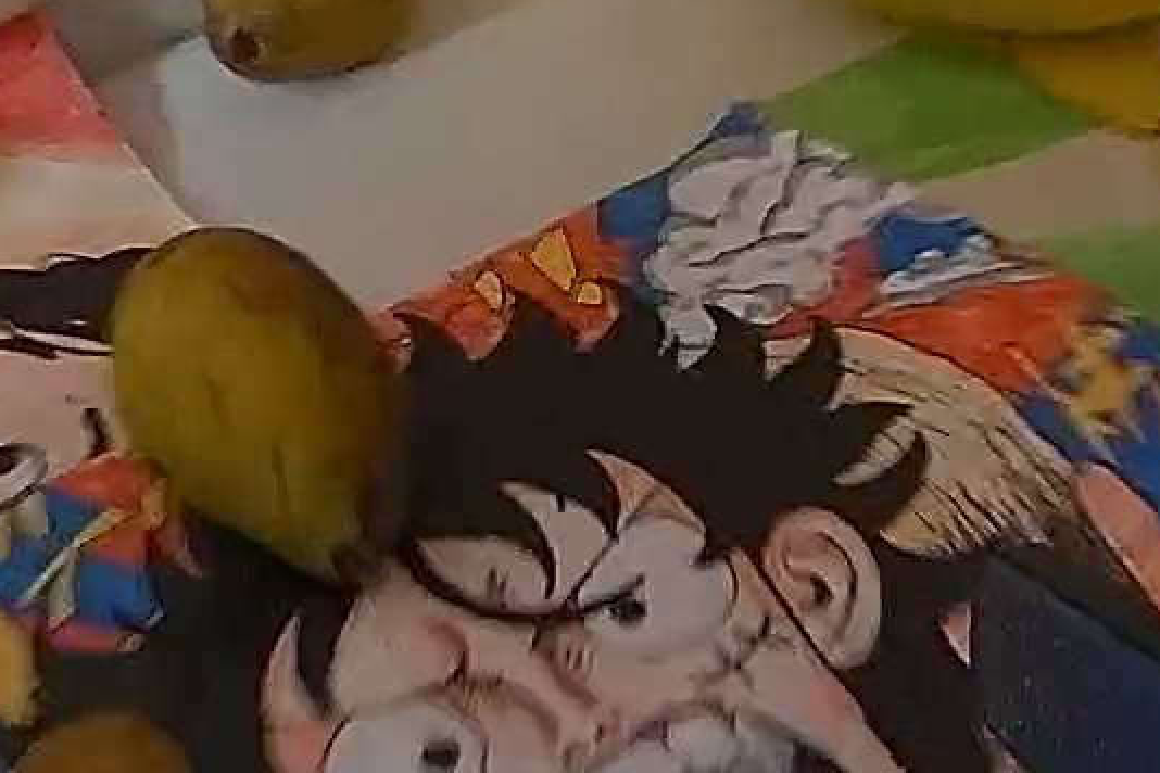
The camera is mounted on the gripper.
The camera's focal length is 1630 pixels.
1. i wonder if the big yellow fruit at (253, 381) is wider than 0.03 m
(yes/no)
Yes
2. How long is it, the big yellow fruit at (253, 381)? Round it. Tell me briefly.
The object referred to as the big yellow fruit at (253, 381) is roughly 0.07 m long.
